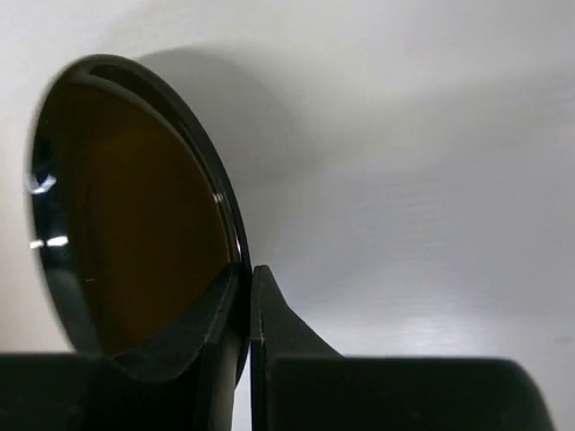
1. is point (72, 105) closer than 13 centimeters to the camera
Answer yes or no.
No.
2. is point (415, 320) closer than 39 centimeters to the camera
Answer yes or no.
Yes.
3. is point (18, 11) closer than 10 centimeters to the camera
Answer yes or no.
No.
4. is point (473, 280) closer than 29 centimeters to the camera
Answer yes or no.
Yes.
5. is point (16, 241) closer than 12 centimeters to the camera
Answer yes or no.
No.
